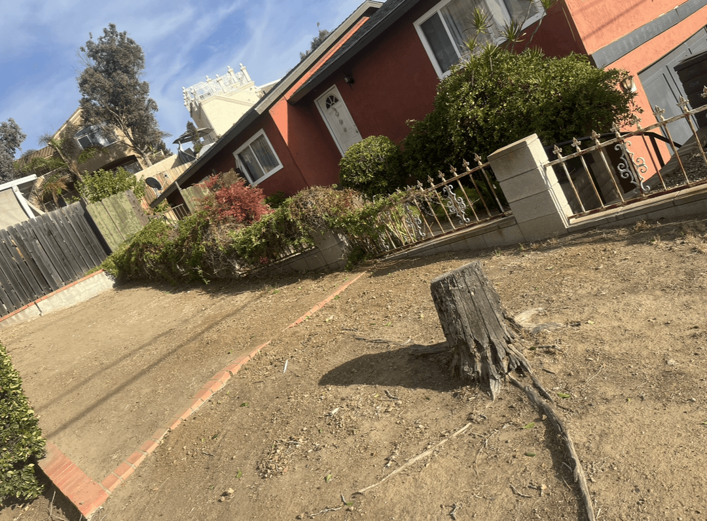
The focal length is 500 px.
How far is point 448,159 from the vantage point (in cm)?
865

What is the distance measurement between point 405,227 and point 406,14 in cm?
602

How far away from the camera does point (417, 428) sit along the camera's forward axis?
3.60 m

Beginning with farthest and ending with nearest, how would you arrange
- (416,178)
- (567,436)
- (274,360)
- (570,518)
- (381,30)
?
(381,30) > (416,178) > (274,360) > (567,436) > (570,518)

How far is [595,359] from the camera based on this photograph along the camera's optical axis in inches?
144

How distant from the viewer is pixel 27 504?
510cm

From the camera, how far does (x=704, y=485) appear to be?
7.93 ft

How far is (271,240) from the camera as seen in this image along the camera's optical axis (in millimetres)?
9070

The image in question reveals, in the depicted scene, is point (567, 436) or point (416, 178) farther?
point (416, 178)

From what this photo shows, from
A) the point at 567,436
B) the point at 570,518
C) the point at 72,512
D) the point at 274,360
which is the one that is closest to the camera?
the point at 570,518

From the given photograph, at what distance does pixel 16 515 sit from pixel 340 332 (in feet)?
12.2

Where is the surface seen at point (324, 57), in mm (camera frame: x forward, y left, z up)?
(14820, 863, 6009)

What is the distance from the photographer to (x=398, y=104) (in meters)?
12.2

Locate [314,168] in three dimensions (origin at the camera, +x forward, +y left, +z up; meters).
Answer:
(14.69, 1.14, 2.71)

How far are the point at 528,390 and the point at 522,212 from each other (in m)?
3.35

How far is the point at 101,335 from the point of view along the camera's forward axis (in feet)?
28.9

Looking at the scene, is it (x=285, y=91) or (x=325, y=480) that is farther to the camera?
(x=285, y=91)

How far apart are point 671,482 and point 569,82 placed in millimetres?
6531

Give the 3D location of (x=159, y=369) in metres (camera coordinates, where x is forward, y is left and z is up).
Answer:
(6.67, 2.59, -1.46)

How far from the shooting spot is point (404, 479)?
3.17m

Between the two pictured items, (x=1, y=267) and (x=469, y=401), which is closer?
(x=469, y=401)

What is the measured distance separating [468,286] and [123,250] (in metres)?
10.8

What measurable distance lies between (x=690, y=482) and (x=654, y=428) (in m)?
0.44
